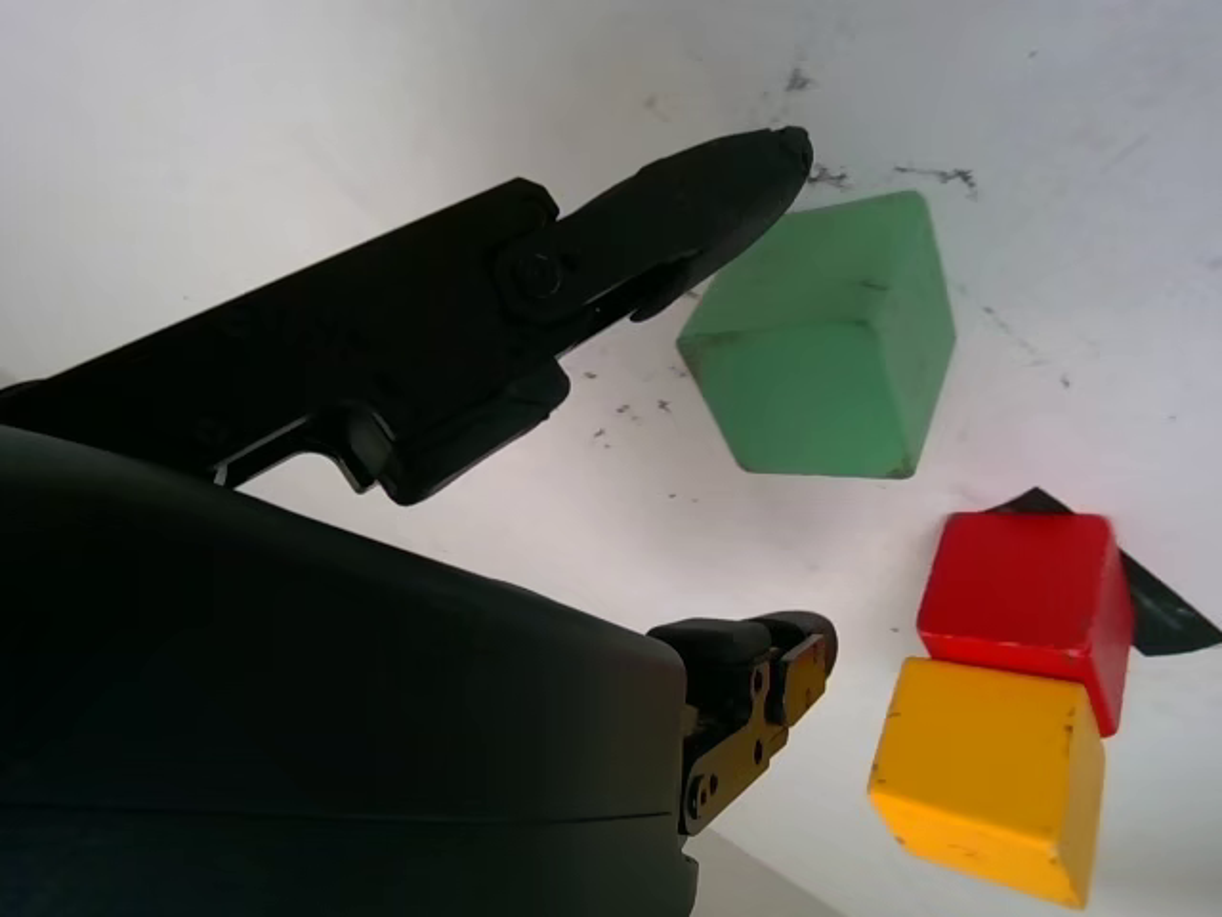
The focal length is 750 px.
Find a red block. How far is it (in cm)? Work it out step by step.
Location: (1026, 591)
Edge pixels: (928, 576), (1134, 635)
Apparent span = sqrt((1134 - 928)^2 + (635 - 576)^2) = 214 px
Real span: about 6.4 cm
Distance = focal length * real span / apparent span = 750 * 6.4 / 214 = 22.4 cm
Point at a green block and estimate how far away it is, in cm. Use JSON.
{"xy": [823, 346], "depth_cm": 15.2}
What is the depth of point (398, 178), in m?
0.256
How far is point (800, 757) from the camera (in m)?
0.512
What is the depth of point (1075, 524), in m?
0.216
